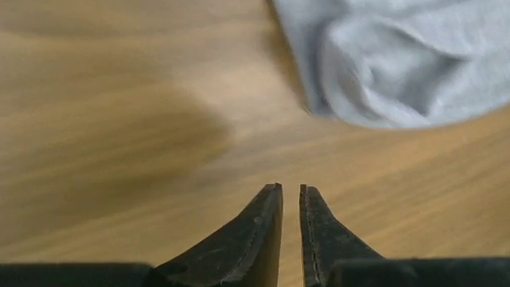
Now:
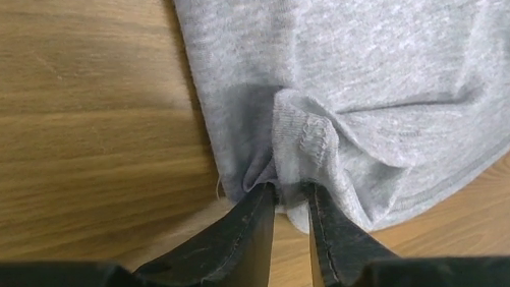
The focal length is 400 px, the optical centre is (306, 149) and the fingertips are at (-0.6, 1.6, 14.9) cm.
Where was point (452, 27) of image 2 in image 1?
out of view
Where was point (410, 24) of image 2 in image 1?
out of view
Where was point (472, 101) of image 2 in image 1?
out of view
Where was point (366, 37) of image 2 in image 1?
out of view
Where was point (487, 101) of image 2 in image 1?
out of view
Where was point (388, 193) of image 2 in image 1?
[457, 85]
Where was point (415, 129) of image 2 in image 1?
[480, 17]
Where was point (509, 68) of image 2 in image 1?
out of view
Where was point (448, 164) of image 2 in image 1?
out of view
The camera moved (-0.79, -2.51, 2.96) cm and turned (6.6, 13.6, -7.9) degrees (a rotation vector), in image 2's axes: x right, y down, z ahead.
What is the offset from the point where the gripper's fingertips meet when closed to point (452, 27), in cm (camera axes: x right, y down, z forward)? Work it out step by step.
Same point in image 1: out of view, so can't triangulate
Estimated depth ≈ 19.5 cm
Right of the camera = (x - centre x) · depth / focal length = (452 - 306) · 19.5 / 400 = 7.1 cm
Down from the camera = (y - centre y) · depth / focal length = (27 - 149) · 19.5 / 400 = -5.9 cm
Offset = (right, down, depth) - fingertips = (7.1, -5.9, 19.5) - (-0.6, 1.6, 14.9) = (7.7, -7.5, 4.6) cm
Would closing now pinch that exact spot? no
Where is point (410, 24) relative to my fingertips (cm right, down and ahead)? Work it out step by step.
Same point in image 1: out of view, so can't triangulate
Estimated depth ≈ 17.8 cm
Right of the camera = (x - centre x) · depth / focal length = (410 - 306) · 17.8 / 400 = 4.6 cm
Down from the camera = (y - centre y) · depth / focal length = (24 - 149) · 17.8 / 400 = -5.6 cm
Offset = (right, down, depth) - fingertips = (4.6, -5.6, 17.8) - (-0.6, 1.6, 14.9) = (5.2, -7.2, 2.9) cm
Would closing now pinch that exact spot? no
